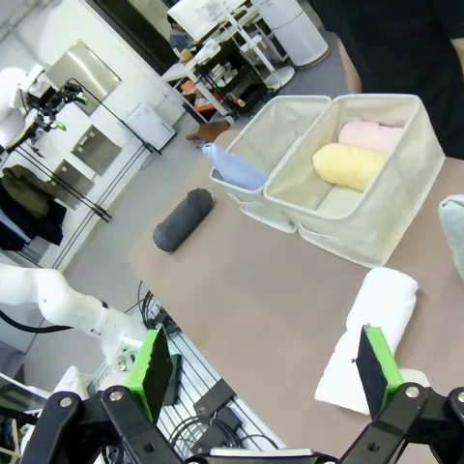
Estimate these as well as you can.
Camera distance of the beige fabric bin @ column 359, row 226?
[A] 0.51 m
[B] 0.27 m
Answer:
A
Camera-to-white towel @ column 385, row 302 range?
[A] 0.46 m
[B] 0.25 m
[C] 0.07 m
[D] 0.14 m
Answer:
A
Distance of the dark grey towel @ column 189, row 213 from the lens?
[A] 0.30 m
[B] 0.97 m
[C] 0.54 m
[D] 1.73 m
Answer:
B
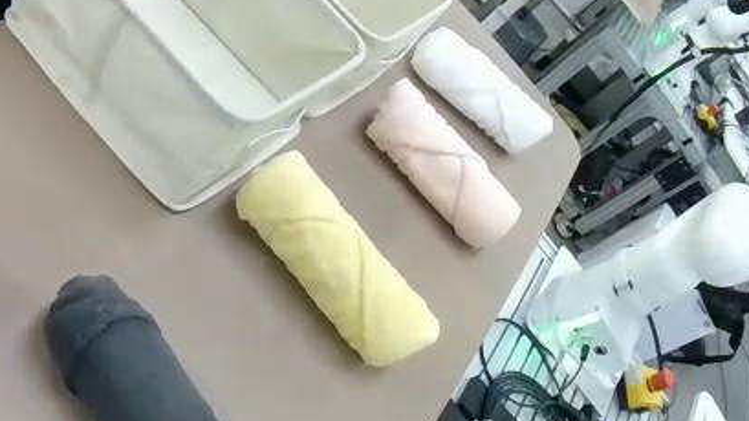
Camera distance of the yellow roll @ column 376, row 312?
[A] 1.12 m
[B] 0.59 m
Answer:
B
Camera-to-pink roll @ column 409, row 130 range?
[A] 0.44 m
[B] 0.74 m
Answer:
B
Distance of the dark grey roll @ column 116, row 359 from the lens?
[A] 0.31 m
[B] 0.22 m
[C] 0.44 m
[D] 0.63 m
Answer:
C
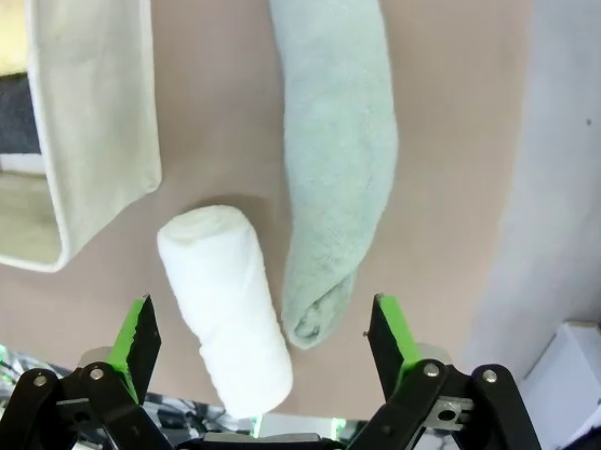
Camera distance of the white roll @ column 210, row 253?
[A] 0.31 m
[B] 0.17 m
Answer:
A
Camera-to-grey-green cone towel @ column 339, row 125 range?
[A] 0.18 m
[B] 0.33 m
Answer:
A
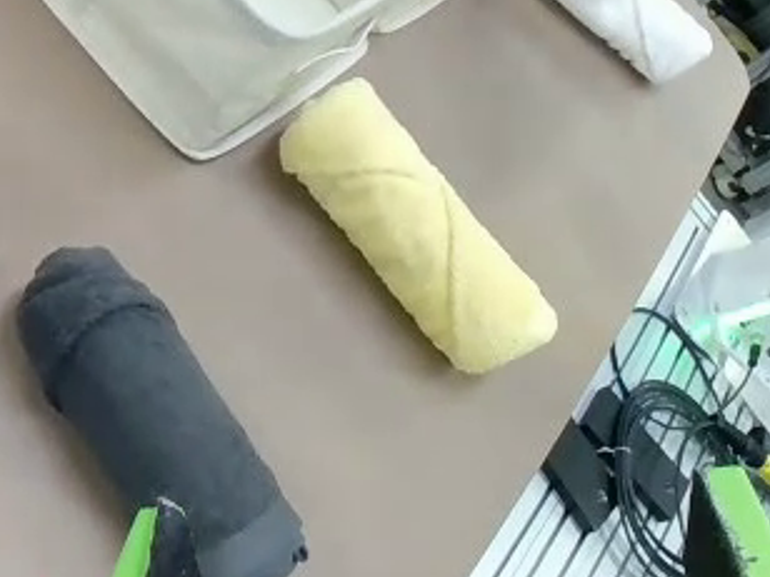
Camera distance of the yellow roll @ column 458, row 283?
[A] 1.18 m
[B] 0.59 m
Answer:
B
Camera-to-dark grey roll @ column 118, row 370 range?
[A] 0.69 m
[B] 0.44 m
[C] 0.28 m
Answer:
B
